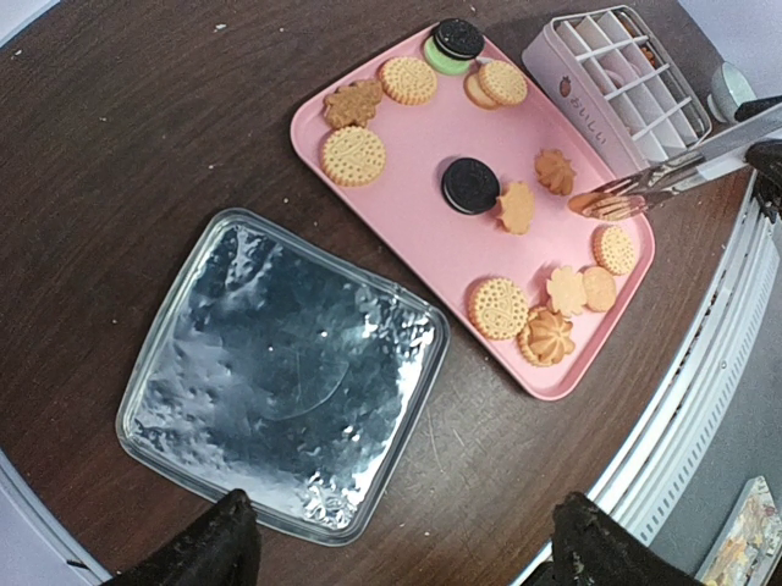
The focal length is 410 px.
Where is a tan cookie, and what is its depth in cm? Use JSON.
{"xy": [354, 151], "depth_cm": 28.2}
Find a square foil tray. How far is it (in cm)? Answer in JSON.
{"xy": [288, 363], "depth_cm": 26.6}
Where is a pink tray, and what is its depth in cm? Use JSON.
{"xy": [455, 249], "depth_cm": 30.6}
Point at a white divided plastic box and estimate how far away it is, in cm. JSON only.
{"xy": [633, 106], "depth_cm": 32.4}
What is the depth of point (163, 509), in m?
0.23
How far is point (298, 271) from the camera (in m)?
0.27
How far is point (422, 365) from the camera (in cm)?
29.1
